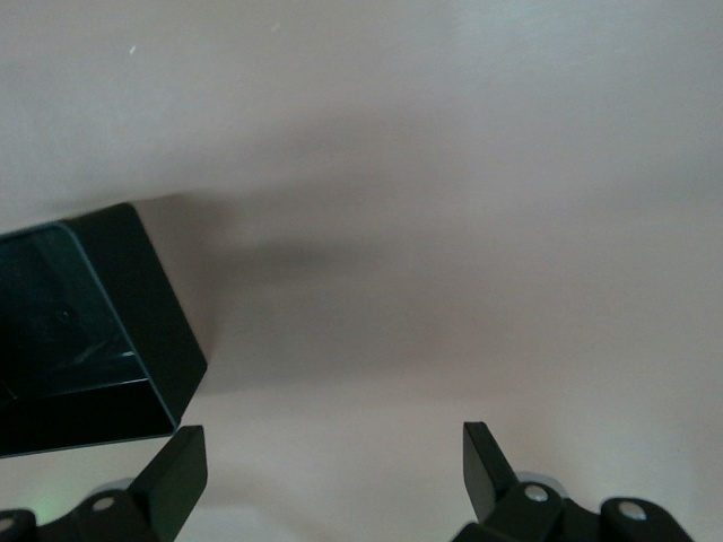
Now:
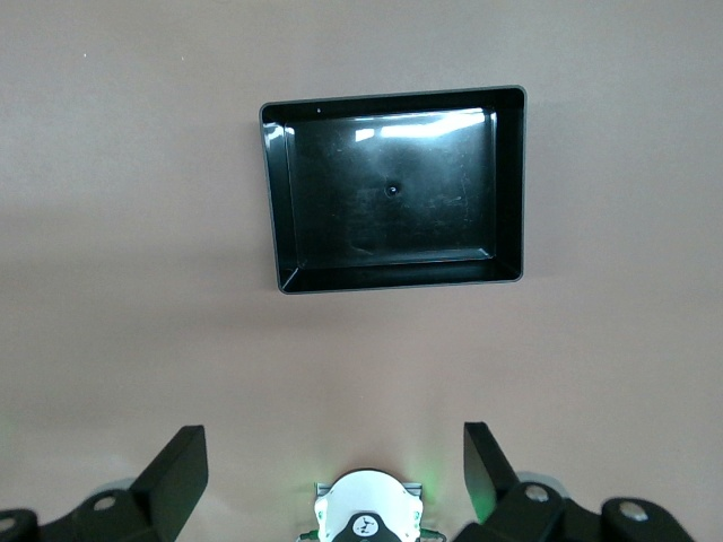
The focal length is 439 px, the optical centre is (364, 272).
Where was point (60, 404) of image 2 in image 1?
hidden
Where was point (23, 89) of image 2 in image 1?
[60, 121]
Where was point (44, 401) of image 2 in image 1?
hidden
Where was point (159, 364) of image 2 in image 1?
[297, 439]
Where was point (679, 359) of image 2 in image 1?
out of view
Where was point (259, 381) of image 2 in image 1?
[426, 451]
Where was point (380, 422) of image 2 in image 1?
[589, 488]
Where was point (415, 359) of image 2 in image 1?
[645, 415]
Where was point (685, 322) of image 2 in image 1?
out of view
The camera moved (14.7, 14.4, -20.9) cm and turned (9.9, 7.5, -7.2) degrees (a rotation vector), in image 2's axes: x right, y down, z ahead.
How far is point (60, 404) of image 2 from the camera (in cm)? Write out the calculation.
Same point in image 1: hidden, so can't triangulate
Depth by eye ≈ 74.4 cm
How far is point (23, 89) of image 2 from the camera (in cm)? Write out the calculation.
Same point in image 1: (60, 121)
Lens distortion: small
Without the rotation = (60, 121) rotated by (-9.9, -7.5, 7.2) degrees = (5, 149)
Disparity in y = 149 - 89 = 60 px
Pixels from centre = 149 - 272 = -123 px
Depth = (focal length · move down - pixels from centre · move ahead) / disparity = (439 · 14.4 - (-123) · (-20.9)) / 60 = (6321.6 - 2570.7) / 60 = 3750.9 / 60 = 62.5 cm
